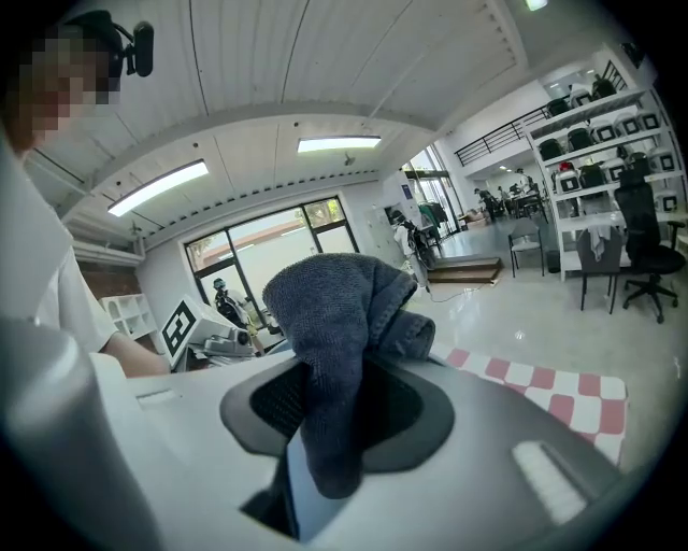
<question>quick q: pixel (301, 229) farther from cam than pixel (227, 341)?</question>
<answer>Yes.</answer>
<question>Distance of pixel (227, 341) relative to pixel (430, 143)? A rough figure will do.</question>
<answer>3.8 m.</answer>
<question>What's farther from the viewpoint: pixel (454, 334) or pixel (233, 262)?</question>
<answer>Pixel (233, 262).</answer>
